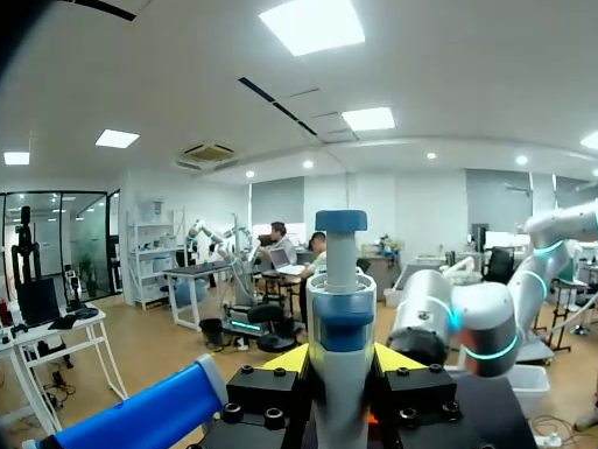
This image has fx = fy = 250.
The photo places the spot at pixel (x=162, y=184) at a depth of 4.5 meters.
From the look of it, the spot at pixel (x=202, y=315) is 3.4 meters from the camera.
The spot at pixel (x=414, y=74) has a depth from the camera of 1.8 meters.
